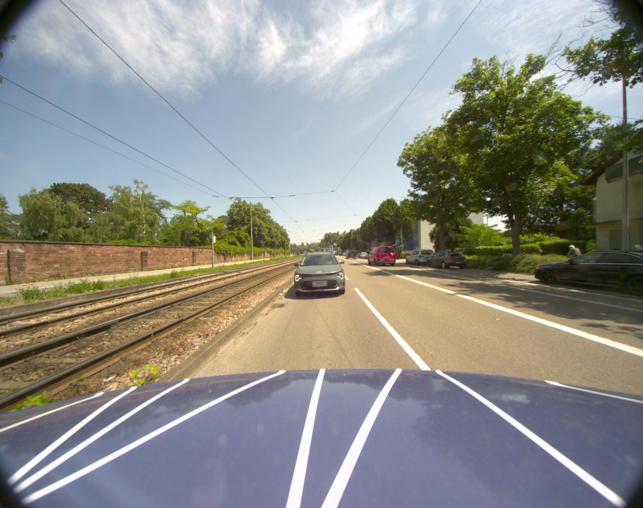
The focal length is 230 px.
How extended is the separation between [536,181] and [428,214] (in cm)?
961

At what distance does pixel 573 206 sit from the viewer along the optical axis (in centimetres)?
3080

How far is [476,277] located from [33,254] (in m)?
24.0

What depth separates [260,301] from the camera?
7.79 meters

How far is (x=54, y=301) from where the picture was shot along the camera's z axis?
742 centimetres

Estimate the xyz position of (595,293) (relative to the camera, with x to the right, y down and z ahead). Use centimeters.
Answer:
(1025, 137, 847)

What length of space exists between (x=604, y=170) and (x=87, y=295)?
29724mm

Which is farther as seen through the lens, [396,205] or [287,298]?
[396,205]

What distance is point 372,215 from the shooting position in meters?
64.9

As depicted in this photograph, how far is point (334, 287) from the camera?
741cm

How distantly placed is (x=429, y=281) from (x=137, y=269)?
67.2ft

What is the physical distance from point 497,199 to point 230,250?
103 ft

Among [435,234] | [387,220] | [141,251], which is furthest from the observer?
[387,220]

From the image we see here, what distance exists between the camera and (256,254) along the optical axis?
49.6 m

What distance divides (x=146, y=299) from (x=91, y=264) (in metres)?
8.89

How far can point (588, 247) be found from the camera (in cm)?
2130

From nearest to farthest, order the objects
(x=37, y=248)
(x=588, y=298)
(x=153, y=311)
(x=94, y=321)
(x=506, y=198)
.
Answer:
1. (x=94, y=321)
2. (x=153, y=311)
3. (x=588, y=298)
4. (x=37, y=248)
5. (x=506, y=198)

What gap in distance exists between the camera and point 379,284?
1079 cm

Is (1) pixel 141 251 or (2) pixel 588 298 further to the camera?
(1) pixel 141 251

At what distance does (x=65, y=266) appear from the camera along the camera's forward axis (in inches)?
495

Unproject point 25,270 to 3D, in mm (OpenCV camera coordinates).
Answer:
(-14238, 681, 10830)

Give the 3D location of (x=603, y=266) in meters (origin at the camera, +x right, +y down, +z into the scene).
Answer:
(10.06, 0.36, 8.10)

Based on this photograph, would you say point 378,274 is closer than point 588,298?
No
